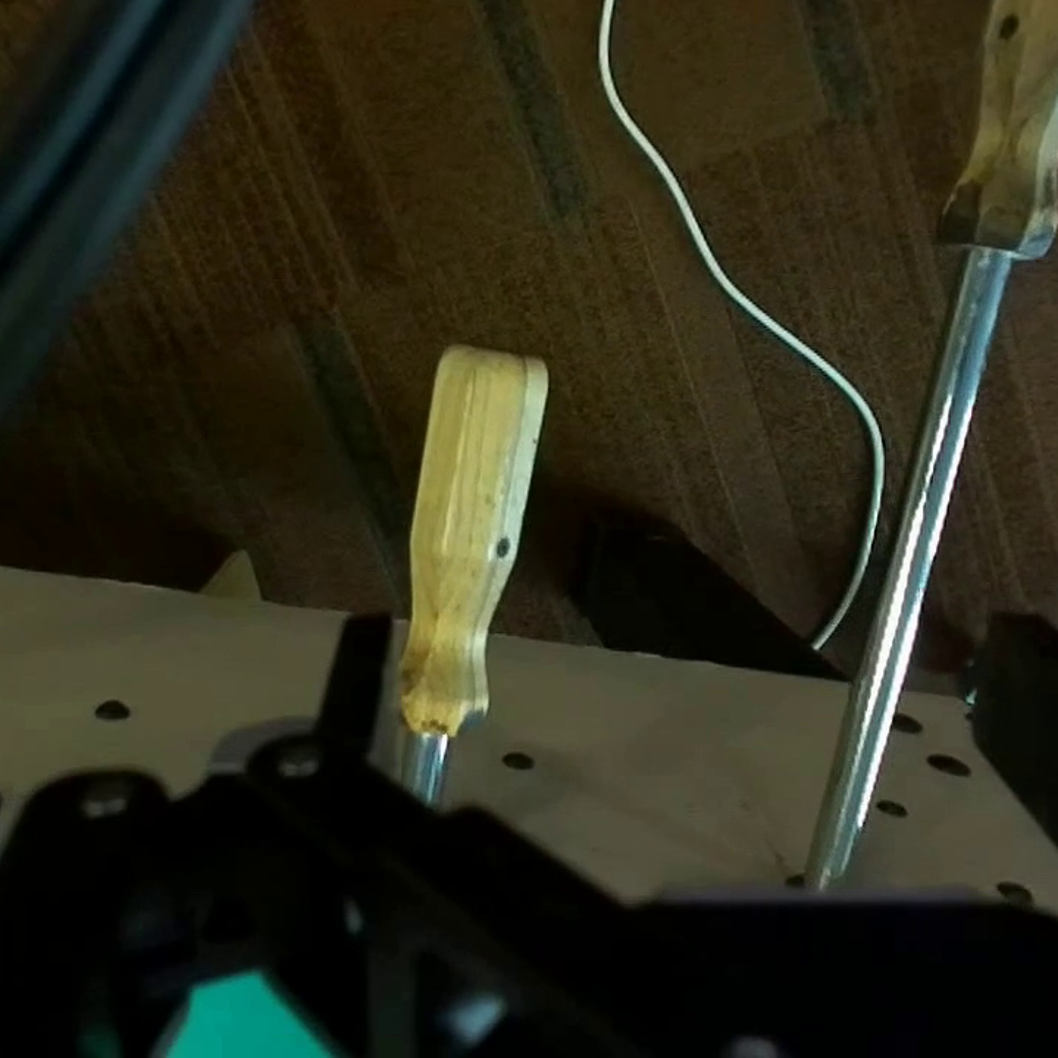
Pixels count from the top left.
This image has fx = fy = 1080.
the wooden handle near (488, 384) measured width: 0.034 m
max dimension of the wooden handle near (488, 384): 0.124 m
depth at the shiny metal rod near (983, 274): 0.341 m
